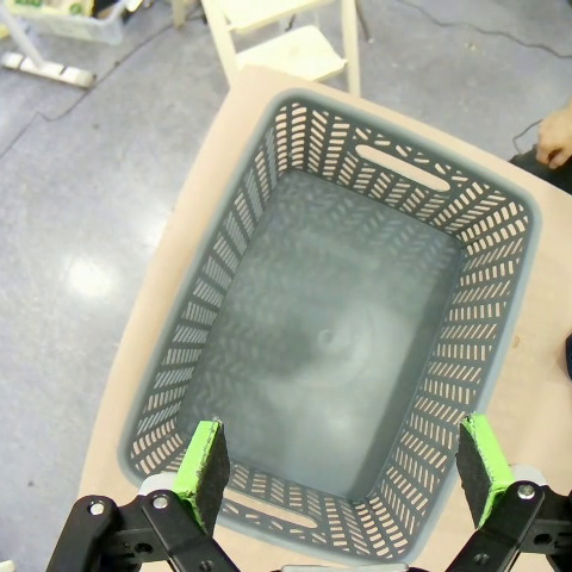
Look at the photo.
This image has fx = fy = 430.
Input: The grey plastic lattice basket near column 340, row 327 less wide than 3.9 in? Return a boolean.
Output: False
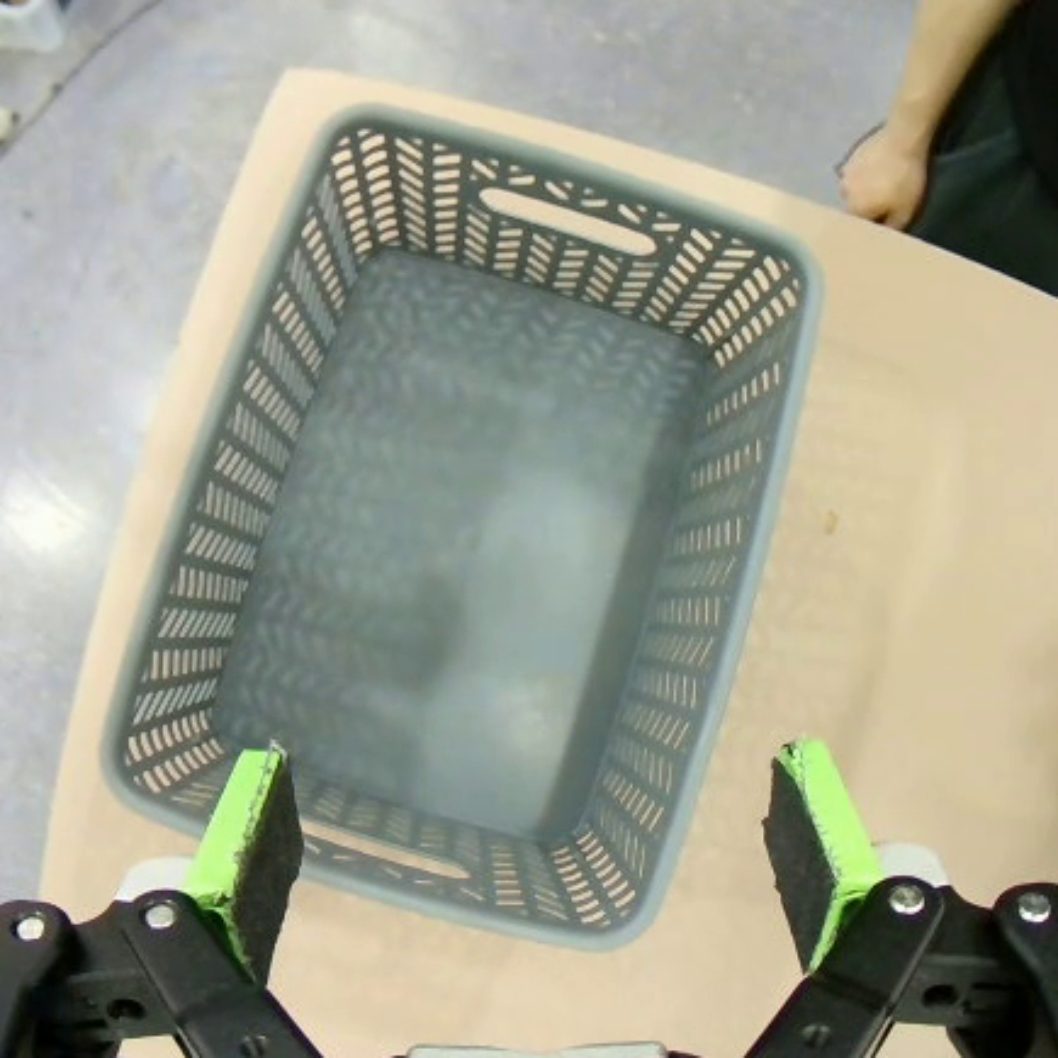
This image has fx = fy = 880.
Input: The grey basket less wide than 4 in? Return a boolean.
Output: False
